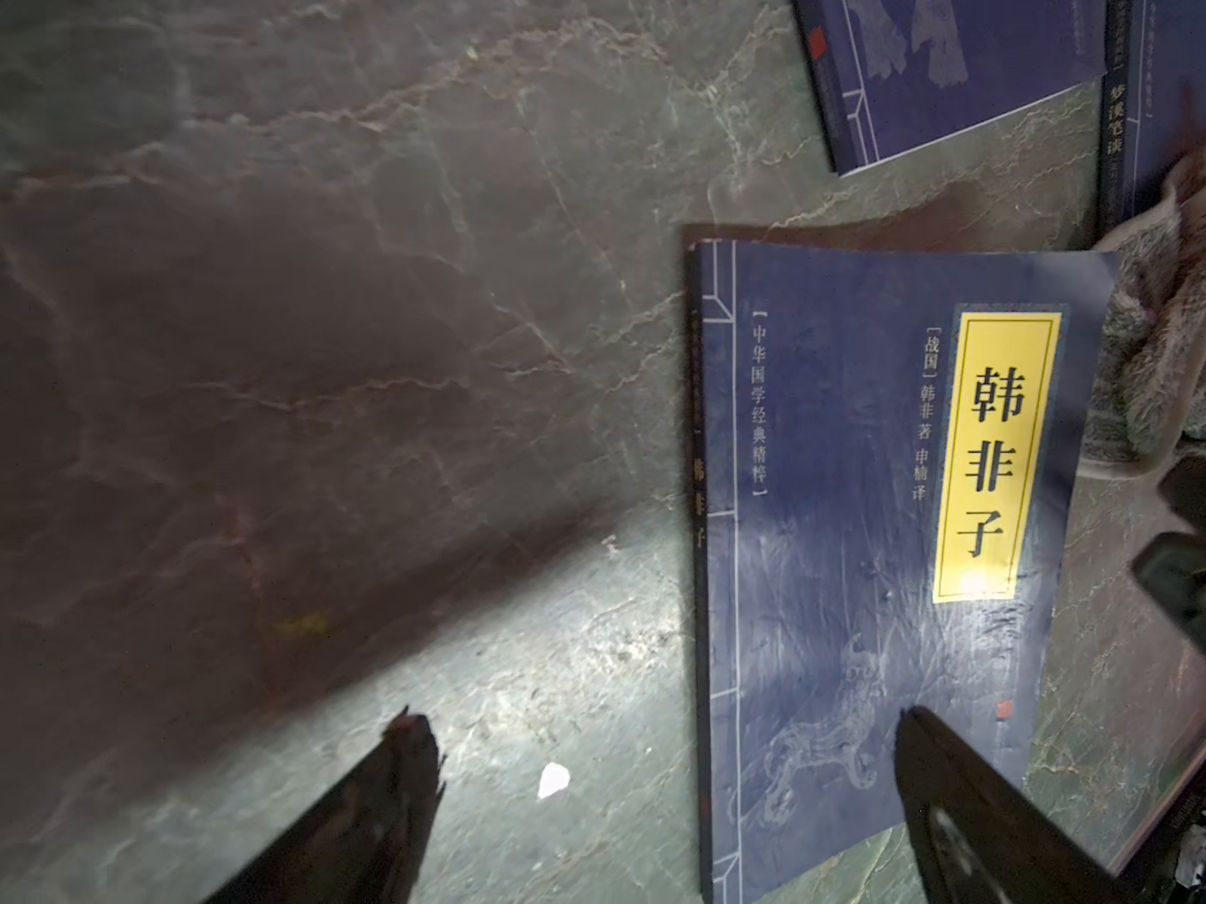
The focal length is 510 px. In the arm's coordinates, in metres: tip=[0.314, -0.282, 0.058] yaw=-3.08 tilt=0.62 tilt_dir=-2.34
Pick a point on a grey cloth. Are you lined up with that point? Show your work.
Grey cloth: pixel (1202, 312)
Spot straight below the gripper: (588, 640)
Offset right in the picture ≈ 0.262 m
Offset up in the picture ≈ 0.094 m
Picture right, in the arm's axes = (cos(yaw), sin(yaw)) = (cos(-3.08), sin(-3.08)) = (-0.998, -0.062)
Picture up, in the arm's axes = (-sin(yaw), cos(yaw)) = (0.062, -0.998)
Move = offset right × picture right + offset up × picture up = 0.262 × (-0.998, -0.062) + 0.094 × (0.062, -0.998) = (-0.256, -0.110) m
New position = tip + move = (0.314, -0.282) + (-0.256, -0.110) = (0.058, -0.392) m
Length of the move = √((-0.256)² + (-0.110)²) = 0.279 m
Lined up (within 0.02 m)? 0.279 ≥ 0.02, so no
